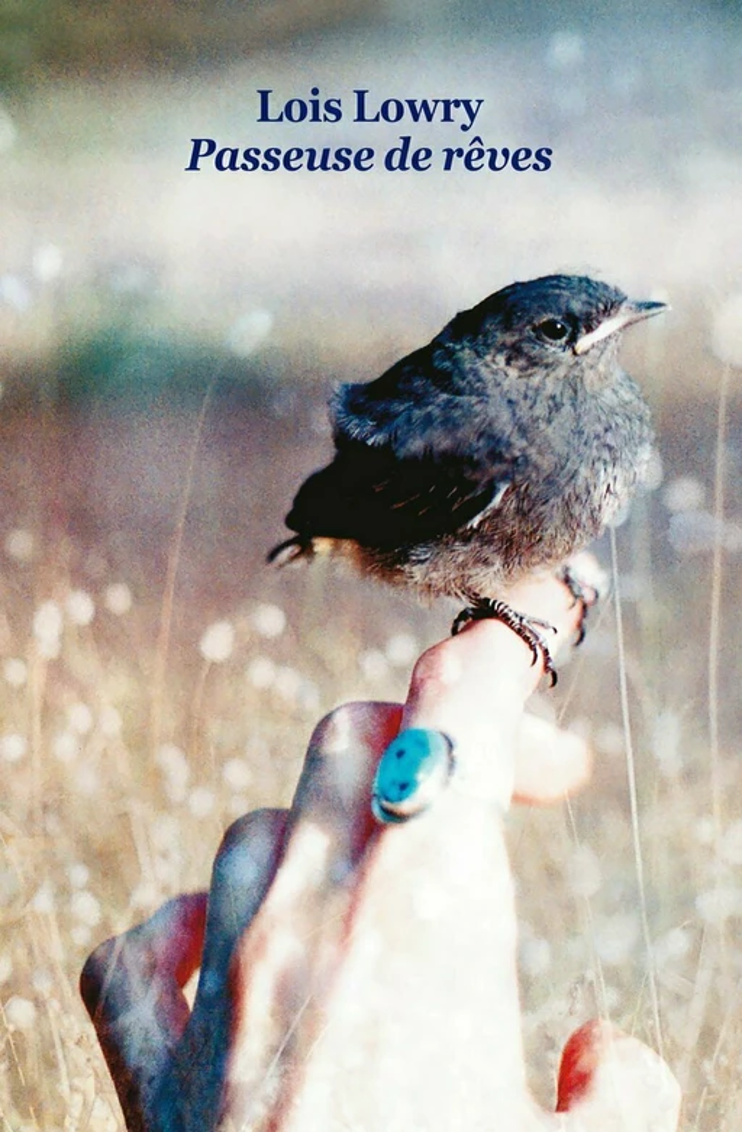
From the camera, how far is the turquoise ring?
0.298 m.
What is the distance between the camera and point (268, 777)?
0.324 m.
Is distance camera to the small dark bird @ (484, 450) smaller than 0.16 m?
No.
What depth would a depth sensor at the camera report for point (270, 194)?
0.333 m.
